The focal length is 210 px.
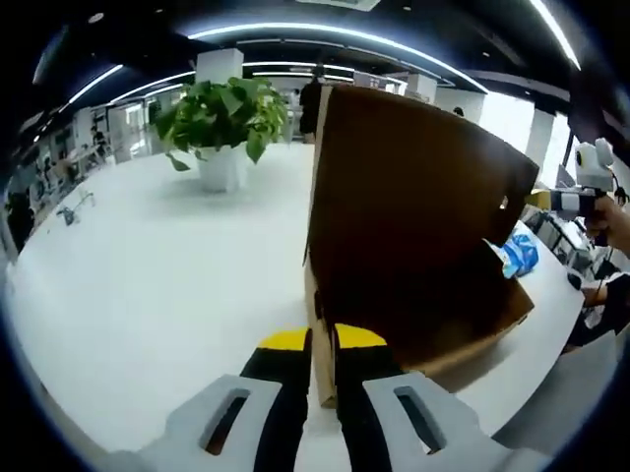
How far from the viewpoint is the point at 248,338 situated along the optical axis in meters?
0.213

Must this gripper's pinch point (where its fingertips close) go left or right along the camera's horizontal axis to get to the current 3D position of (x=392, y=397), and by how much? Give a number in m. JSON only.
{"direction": "right", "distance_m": 0.024}

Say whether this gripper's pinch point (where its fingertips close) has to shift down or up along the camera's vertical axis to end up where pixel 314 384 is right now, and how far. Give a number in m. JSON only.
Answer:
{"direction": "down", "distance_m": 0.108}

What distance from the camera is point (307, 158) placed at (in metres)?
0.785

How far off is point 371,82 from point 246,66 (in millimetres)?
4504

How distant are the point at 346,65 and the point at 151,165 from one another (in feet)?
21.566

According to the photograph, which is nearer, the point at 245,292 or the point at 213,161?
the point at 245,292

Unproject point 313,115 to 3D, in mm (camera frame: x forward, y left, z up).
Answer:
(2381, 120, 1534)

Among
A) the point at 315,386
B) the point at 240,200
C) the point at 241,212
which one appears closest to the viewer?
the point at 315,386

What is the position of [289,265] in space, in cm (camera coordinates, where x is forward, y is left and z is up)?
(32.1, 5.2, -5.0)

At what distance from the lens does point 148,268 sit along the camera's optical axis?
26.2cm

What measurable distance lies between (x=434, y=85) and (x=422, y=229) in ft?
23.063

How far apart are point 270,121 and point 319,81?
2302mm

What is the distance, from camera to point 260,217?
1.375 ft

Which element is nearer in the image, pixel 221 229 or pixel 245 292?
pixel 245 292

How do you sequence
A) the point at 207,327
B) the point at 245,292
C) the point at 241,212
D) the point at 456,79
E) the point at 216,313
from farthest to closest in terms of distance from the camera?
1. the point at 456,79
2. the point at 241,212
3. the point at 245,292
4. the point at 216,313
5. the point at 207,327

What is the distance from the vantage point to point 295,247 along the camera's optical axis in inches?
14.06

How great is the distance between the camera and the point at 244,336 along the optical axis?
0.214 m

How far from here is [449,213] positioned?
0.210 m

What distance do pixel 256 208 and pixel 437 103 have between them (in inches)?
272.32

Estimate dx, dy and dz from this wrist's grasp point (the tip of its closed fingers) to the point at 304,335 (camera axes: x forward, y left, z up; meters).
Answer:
(-0.028, 0.007, -0.001)

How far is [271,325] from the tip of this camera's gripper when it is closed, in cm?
13.9

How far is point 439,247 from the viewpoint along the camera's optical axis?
0.827 feet

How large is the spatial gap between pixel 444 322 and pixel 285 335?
0.820 feet

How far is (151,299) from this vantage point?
0.723 ft

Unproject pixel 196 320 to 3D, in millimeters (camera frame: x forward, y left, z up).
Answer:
(217, 164, -112)

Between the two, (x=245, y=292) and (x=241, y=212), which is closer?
(x=245, y=292)
